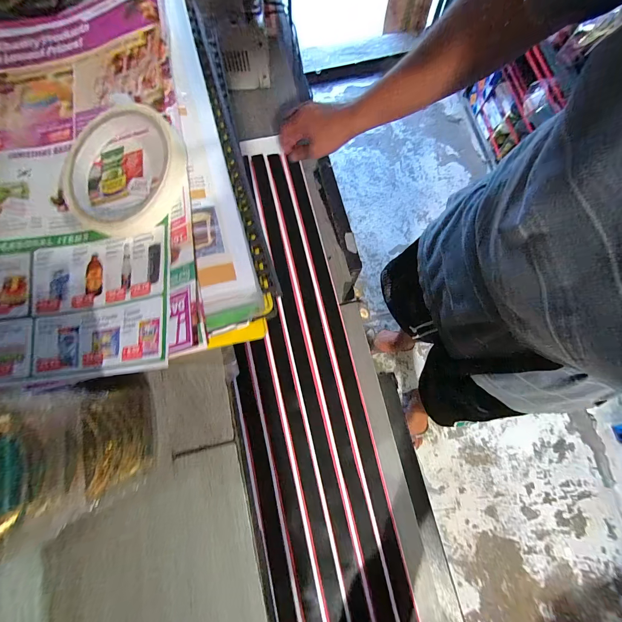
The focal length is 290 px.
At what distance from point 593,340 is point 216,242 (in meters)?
0.326

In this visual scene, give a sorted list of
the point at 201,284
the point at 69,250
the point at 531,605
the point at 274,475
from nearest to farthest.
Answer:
the point at 201,284
the point at 69,250
the point at 274,475
the point at 531,605

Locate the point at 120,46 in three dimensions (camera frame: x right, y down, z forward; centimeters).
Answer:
(-15.1, -21.0, 23.0)

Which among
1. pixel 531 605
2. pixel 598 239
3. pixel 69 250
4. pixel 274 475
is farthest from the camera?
pixel 531 605

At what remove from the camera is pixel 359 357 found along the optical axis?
51.4 cm

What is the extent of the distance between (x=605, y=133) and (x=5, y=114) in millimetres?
459

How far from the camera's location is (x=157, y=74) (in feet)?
0.709

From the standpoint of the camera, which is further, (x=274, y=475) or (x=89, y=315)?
(x=274, y=475)

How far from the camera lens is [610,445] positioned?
3.968ft

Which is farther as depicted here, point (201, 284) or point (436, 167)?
point (436, 167)

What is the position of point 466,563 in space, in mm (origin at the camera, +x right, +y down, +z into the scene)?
(608, 984, 1134)

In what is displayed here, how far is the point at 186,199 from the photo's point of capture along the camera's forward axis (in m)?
0.199

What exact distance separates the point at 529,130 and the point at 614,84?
1.346m

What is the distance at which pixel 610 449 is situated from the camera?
1.211 m

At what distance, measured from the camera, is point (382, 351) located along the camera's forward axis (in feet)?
4.203

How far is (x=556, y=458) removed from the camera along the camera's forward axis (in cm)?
120.8

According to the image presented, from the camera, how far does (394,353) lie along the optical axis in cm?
128.0

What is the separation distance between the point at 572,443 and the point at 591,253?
1.448 metres

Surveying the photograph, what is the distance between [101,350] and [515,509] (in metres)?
1.575

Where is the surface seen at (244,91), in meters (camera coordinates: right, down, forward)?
(-0.141, -0.468, 0.620)

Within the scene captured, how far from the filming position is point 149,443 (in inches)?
8.39

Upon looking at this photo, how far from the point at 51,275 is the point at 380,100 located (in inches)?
17.15

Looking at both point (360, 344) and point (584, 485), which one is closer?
point (360, 344)
